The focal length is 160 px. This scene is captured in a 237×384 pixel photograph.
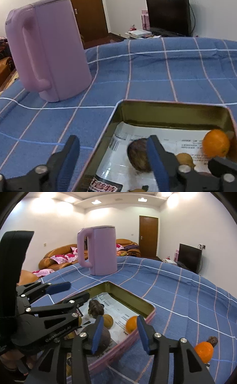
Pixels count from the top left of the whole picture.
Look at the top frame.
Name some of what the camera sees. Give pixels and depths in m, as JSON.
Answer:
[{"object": "tall lilac kettle", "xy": [47, 49], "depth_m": 0.269}, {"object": "dark brown fruit", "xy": [139, 154], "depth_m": 0.150}, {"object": "pink tin tray", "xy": [236, 129], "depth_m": 0.134}]

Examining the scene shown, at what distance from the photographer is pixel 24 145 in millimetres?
217

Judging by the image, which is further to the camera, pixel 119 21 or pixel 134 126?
pixel 119 21

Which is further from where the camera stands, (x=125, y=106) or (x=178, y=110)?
(x=125, y=106)

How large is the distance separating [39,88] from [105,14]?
14.357 ft

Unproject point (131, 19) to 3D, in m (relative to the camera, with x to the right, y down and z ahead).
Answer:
(0.278, -1.501, 2.838)

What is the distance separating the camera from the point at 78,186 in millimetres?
118

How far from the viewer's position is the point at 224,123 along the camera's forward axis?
16.9cm

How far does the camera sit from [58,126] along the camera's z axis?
0.819ft

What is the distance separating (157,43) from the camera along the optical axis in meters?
0.382

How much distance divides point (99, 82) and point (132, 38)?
6.820ft

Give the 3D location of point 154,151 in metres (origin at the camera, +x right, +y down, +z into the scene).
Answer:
(0.023, 0.035, 0.094)

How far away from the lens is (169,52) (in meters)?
0.366

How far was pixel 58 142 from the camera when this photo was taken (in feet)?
0.709

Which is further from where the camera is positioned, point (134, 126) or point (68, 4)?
point (68, 4)

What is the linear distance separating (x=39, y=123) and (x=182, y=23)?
165.8 cm

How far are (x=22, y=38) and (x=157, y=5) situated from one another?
1.919 metres

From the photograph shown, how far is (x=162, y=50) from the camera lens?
372mm
